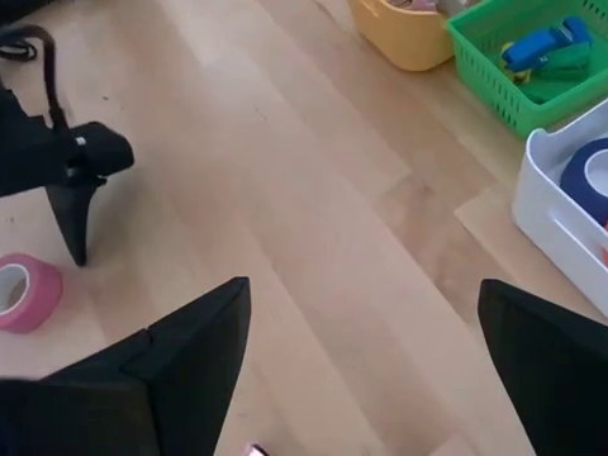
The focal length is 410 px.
the point at [348, 380] distance from lens	28.4 centimeters
the point at [13, 167] distance from viewpoint	28.1 centimeters
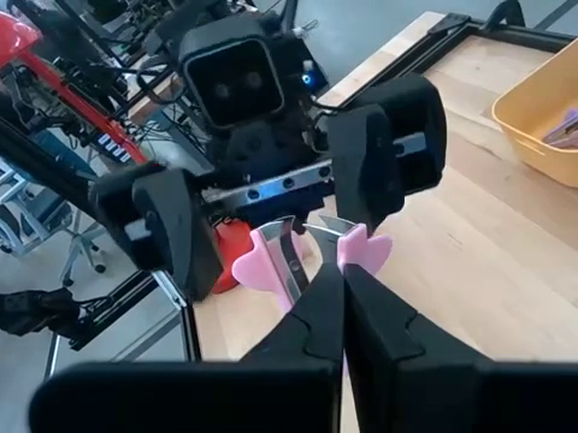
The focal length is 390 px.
the point at [466, 37] distance from lens	72.4 centimeters
the point at [230, 31] distance from viewpoint	19.7 centimeters
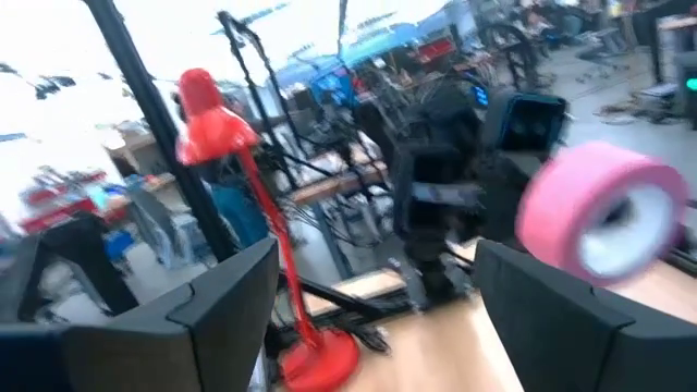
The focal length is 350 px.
the point at [601, 117] distance from lens	387.9 centimeters
the point at [73, 173] distance from viewpoint	450.8 centimeters
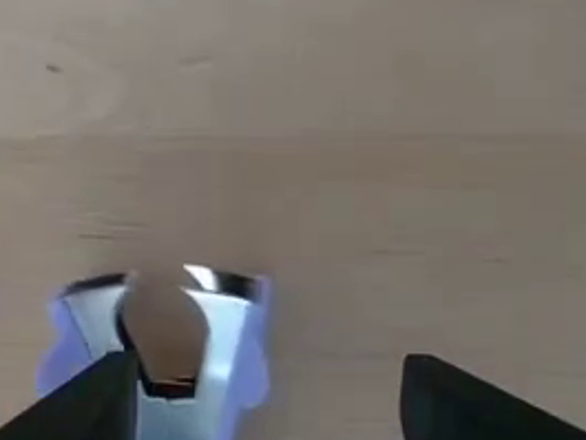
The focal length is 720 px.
the point at [184, 155] distance from lens	14.8 centimeters
the point at [224, 348] distance from viewpoint	13.6 centimeters
